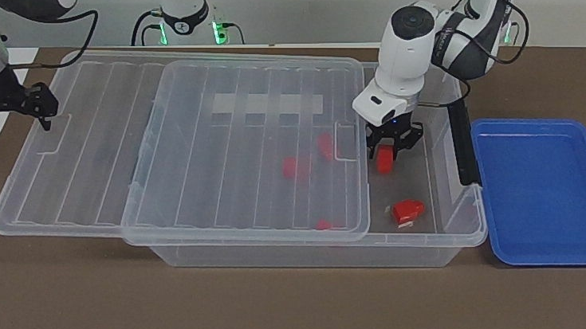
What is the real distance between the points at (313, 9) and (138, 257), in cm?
129.2
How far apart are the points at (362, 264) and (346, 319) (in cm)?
10.5
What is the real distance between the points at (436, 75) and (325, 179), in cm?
26.0
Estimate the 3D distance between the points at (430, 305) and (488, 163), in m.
0.338
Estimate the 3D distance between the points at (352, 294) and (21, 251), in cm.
62.6
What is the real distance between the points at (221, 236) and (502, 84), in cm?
76.9
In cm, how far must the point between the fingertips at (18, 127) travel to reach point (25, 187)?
13.4
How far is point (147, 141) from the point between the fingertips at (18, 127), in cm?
22.3
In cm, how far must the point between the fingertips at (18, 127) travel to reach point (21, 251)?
24.2
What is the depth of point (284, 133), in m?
0.867
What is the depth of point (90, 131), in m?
0.857
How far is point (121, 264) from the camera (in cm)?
90.6
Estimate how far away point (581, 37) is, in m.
2.111
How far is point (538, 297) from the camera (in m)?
0.882
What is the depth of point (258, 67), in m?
0.967
